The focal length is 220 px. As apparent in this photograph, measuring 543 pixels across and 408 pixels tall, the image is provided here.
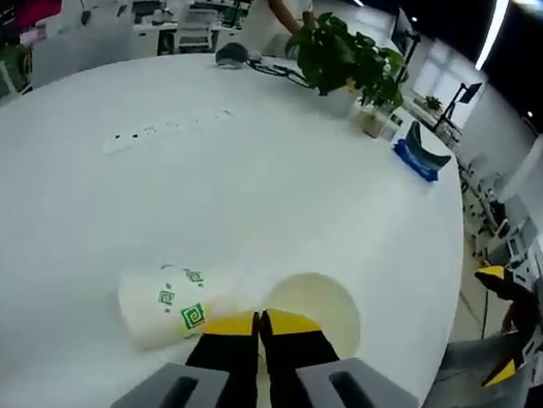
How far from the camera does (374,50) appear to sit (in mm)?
451

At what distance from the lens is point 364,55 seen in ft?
1.46

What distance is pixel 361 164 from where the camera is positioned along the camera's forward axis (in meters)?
0.45

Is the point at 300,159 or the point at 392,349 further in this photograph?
the point at 300,159

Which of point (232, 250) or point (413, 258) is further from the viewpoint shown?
point (413, 258)

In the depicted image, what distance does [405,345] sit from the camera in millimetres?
201

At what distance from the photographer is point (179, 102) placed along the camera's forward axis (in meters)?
0.41

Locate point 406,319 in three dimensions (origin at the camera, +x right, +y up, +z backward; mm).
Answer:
(190, -156, -228)

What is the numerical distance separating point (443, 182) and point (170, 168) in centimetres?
86.2

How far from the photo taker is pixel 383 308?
0.23 m

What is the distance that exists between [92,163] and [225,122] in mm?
254

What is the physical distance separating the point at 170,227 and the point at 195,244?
1.43 inches

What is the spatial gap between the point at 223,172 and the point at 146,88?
37.0cm

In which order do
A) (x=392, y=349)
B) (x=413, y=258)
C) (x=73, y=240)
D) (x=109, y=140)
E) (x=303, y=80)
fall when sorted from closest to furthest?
(x=73, y=240), (x=392, y=349), (x=109, y=140), (x=413, y=258), (x=303, y=80)

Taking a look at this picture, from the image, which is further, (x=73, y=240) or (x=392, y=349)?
(x=392, y=349)

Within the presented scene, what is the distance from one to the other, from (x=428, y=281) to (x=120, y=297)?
414mm

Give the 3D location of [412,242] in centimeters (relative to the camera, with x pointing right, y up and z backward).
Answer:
(25.7, -6.9, -33.5)

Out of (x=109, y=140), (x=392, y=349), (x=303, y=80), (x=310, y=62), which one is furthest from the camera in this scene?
(x=303, y=80)

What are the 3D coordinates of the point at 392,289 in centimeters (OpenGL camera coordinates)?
(17.1, -11.7, -25.6)

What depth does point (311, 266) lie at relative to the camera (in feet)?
0.80

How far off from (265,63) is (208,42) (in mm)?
2013

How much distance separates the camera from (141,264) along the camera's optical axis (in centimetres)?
18.3

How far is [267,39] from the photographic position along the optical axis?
101.6cm
